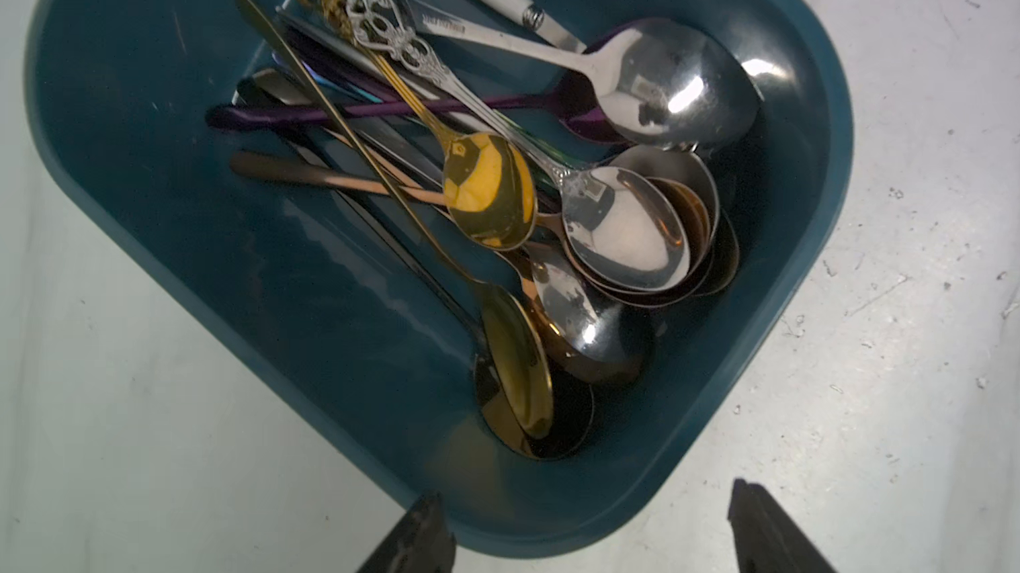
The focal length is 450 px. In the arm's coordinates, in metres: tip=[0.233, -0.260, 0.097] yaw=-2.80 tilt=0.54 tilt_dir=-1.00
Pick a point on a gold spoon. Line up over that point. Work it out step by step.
Gold spoon: at (489, 192)
Spot straight below the gripper: (603, 412)
Gap right in the image ≈ -0.034 m
Gap up in the image ≈ 0.071 m
Image right, in the arm's axes = (cos(yaw), sin(yaw)) = (cos(-2.80), sin(-2.80)) = (-0.942, -0.335)
Image up, in the arm's axes = (-sin(yaw), cos(yaw)) = (0.335, -0.942)
Move = gap right * image right + gap up * image up = -0.034 * (-0.942, -0.335) + 0.071 * (0.335, -0.942) = (0.056, -0.055) m
New position = tip + move = (0.233, -0.260) + (0.056, -0.055) = (0.289, -0.315) m
Length of the move = sqrt(0.056^2 + (-0.055)^2) = 0.078 m
Lined up already (within 0.02 m)? 0.078 >= 0.02, so no
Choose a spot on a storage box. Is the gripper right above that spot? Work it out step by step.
Storage box: at (121, 137)
Spot straight below the gripper: (603, 412)
Gap right in the image ≈ -0.166 m
Gap up in the image ≈ 0.092 m
Image right, in the arm's axes = (cos(yaw), sin(yaw)) = (cos(-2.80), sin(-2.80)) = (-0.942, -0.335)
Image up, in the arm's axes = (-sin(yaw), cos(yaw)) = (0.335, -0.942)
Move = gap right * image right + gap up * image up = -0.166 * (-0.942, -0.335) + 0.092 * (0.335, -0.942) = (0.187, -0.031) m
New position = tip + move = (0.233, -0.260) + (0.187, -0.031) = (0.420, -0.291) m
Length of the move = sqrt(0.187^2 + (-0.031)^2) = 0.190 m
Lined up (within 0.02 m)? 0.190 >= 0.02, so no
